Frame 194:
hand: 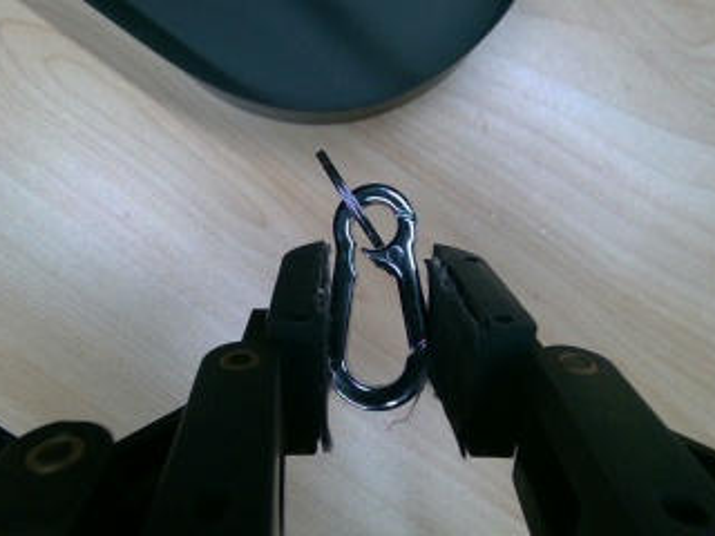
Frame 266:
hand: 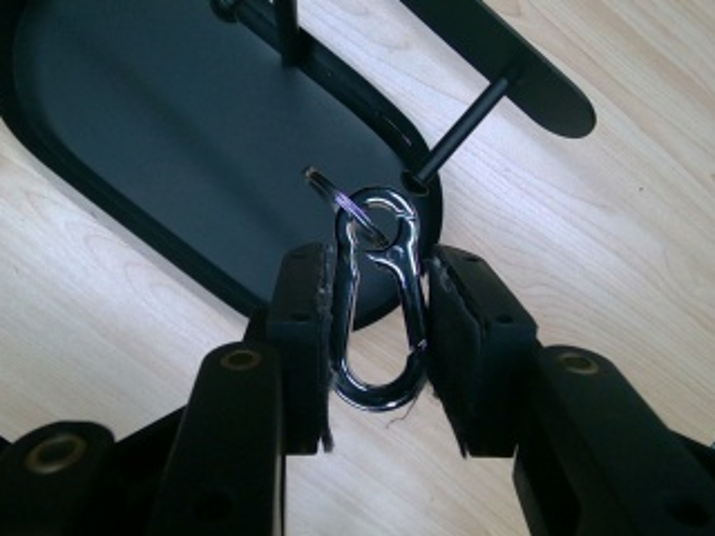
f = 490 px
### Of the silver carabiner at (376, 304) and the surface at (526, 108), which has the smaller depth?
The surface at (526, 108) is closer to the camera.

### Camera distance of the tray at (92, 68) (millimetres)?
It's roughly 297 mm from the lens.

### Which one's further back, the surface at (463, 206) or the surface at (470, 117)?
The surface at (463, 206) is the more distant one.

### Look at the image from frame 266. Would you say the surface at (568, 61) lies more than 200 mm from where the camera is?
Yes.

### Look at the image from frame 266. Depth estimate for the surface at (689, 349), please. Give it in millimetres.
Close to 351 mm.

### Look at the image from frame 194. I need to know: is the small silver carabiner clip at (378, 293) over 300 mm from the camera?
No.

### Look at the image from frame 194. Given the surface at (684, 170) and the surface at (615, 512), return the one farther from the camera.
The more distant is the surface at (684, 170).

